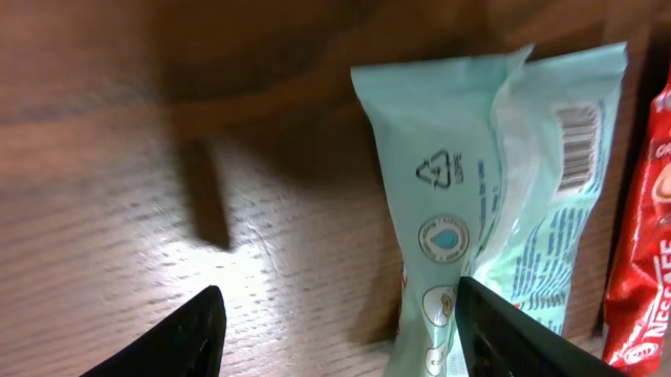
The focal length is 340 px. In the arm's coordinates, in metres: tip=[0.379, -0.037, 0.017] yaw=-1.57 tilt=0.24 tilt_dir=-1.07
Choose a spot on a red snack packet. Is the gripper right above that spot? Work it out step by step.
Red snack packet: pixel (636, 302)
Going straight down, the gripper lands at: (316, 262)
Error right in the image ≈ 0.136 m
Error up in the image ≈ -0.028 m
Image right, in the arm's axes = (cos(yaw), sin(yaw)) = (cos(-1.57), sin(-1.57)) = (0.001, -1.000)
Image up, in the arm's axes = (-sin(yaw), cos(yaw)) = (1.000, 0.001)
Move = error right × image right + error up × image up = 0.136 × (0.001, -1.000) + (-0.028) × (1.000, 0.001) = (-0.028, -0.136) m
Target = tip + move = (0.379, -0.037) + (-0.028, -0.136) = (0.351, -0.173) m
Length of the move = √((-0.028)² + (-0.136)²) = 0.139 m
Lined up (within 0.02 m)? 0.139 ≥ 0.02, so no
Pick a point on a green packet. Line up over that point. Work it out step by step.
Green packet: pixel (493, 124)
Going straight down, the gripper lands at: (316, 262)
Error right in the image ≈ 0.047 m
Error up in the image ≈ 0.051 m
Image right, in the arm's axes = (cos(yaw), sin(yaw)) = (cos(-1.57), sin(-1.57)) = (0.001, -1.000)
Image up, in the arm's axes = (-sin(yaw), cos(yaw)) = (1.000, 0.001)
Move = error right × image right + error up × image up = 0.047 × (0.001, -1.000) + 0.051 × (1.000, 0.001) = (0.051, -0.047) m
Target = tip + move = (0.379, -0.037) + (0.051, -0.047) = (0.430, -0.084) m
Length of the move = √(0.051² + (-0.047)²) = 0.069 m
Lined up to begin with (within 0.02 m)? 0.069 ≥ 0.02, so no
